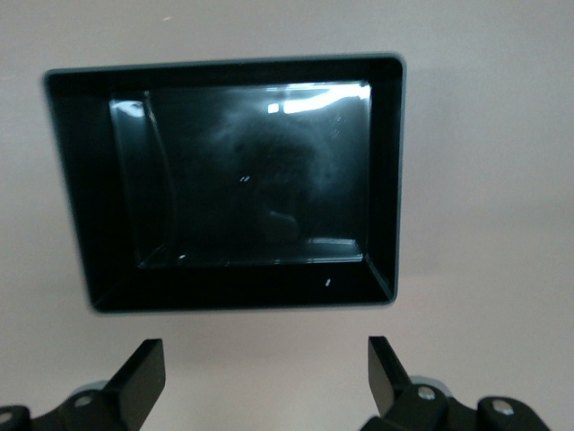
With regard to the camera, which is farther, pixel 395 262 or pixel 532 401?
pixel 532 401

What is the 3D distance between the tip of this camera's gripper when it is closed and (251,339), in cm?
34.0

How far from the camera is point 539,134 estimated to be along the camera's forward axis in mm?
402

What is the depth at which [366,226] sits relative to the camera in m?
0.44

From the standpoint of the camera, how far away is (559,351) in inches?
18.85

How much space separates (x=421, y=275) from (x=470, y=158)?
15.7 cm

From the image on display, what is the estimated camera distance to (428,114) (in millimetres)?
398

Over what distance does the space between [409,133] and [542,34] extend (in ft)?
0.56

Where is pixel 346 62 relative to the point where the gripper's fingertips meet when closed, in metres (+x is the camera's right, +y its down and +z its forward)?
(0.064, -0.202, 0.154)

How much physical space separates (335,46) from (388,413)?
375 mm

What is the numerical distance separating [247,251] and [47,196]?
0.26 meters

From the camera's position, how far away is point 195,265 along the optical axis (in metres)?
0.46

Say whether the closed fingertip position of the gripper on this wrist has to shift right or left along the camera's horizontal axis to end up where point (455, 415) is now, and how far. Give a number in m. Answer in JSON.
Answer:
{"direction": "right", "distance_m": 0.059}

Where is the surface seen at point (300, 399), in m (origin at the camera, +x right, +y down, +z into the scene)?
(0.016, 0.268, 0.507)

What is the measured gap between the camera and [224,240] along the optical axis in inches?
17.54

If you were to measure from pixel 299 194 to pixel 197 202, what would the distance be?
12.6 cm

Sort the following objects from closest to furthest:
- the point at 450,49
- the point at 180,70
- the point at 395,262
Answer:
1. the point at 180,70
2. the point at 395,262
3. the point at 450,49

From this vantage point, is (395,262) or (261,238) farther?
(261,238)

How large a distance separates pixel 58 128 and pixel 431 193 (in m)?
0.41

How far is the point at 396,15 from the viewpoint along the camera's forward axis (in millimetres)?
371

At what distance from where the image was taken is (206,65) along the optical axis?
311mm

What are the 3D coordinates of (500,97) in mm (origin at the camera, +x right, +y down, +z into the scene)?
(241, -136, 392)

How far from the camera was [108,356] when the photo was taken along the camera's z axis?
1.616 feet

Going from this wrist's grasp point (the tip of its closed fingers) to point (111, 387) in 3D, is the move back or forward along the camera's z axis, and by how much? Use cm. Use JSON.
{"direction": "back", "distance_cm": 4.9}

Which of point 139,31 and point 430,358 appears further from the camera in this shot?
point 430,358

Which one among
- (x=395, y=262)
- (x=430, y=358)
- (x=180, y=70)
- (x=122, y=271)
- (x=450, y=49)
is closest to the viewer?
(x=180, y=70)

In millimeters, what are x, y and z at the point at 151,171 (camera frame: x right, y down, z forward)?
(-169, -56, 423)
